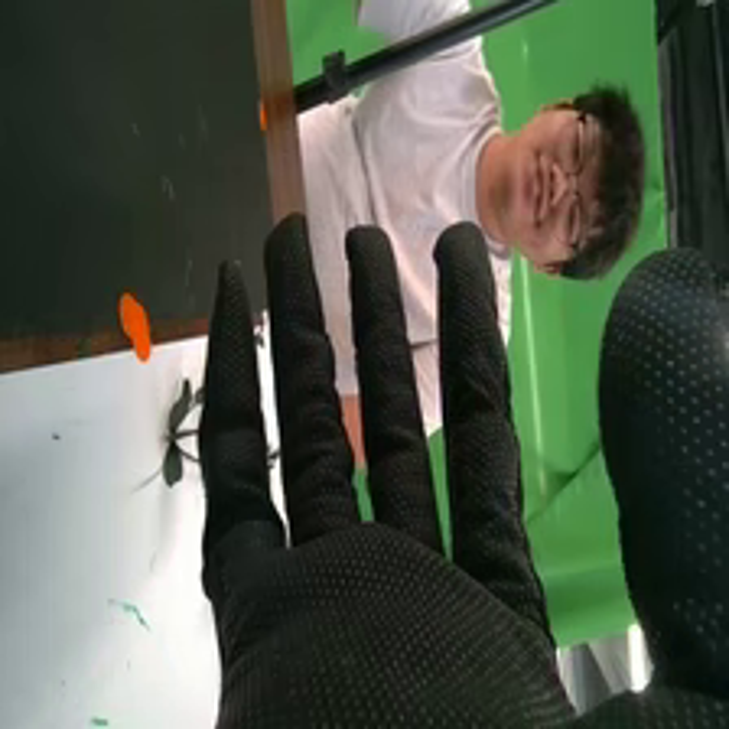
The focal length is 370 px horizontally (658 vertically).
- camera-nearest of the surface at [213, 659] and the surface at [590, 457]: The surface at [213, 659].
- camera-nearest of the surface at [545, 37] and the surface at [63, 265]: The surface at [63, 265].
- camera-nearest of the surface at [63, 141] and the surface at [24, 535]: The surface at [24, 535].
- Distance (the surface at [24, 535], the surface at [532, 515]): 1.50 meters.
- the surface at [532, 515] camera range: 1.40 meters.
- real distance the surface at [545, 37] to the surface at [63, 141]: 1.61 meters.
